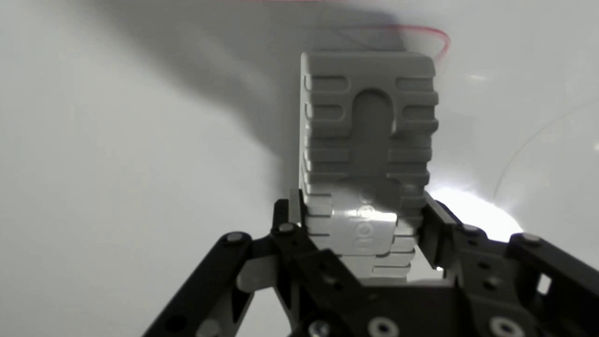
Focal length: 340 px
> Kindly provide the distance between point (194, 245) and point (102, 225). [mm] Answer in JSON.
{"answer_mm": 61}
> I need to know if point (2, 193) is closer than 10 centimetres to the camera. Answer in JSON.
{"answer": false}
